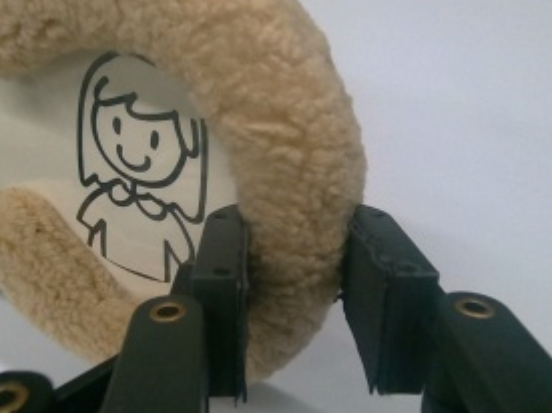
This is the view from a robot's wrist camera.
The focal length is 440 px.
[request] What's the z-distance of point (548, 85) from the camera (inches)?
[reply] 11.2 inches
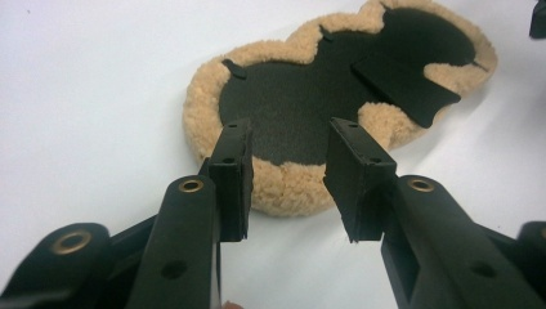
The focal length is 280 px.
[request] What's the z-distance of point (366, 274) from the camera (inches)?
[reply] 6.1 inches
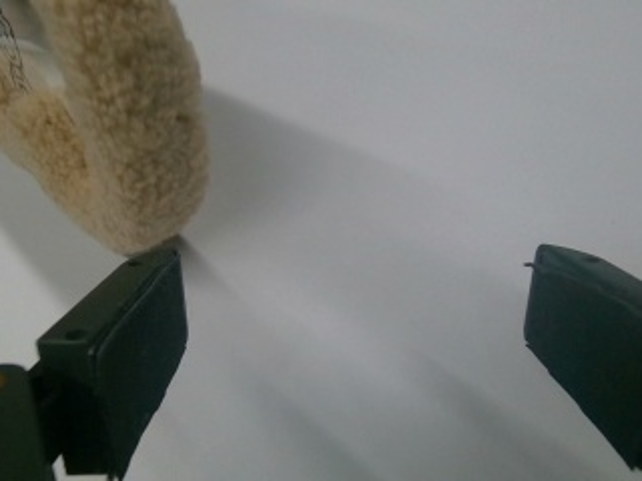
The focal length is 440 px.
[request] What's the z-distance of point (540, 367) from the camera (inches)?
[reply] 5.0 inches
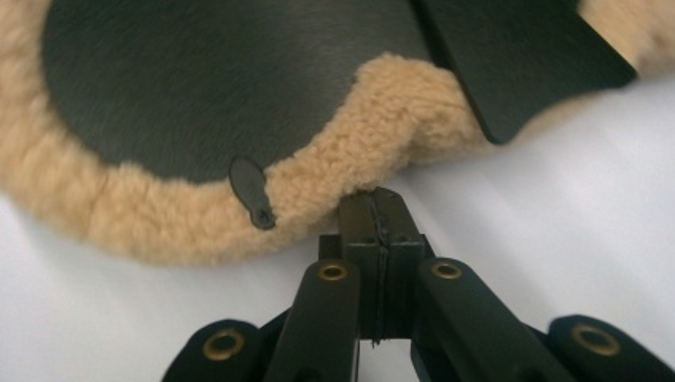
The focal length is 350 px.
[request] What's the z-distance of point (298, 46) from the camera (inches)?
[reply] 4.2 inches
